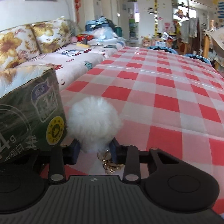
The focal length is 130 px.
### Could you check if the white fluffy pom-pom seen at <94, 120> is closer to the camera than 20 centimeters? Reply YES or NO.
YES

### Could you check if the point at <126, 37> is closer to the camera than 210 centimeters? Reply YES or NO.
NO

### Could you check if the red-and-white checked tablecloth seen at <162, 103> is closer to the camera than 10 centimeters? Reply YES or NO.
NO

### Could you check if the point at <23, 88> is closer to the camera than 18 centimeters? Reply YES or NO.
YES

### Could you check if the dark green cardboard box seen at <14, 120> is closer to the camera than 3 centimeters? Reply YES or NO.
NO

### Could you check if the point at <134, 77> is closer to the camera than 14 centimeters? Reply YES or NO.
NO

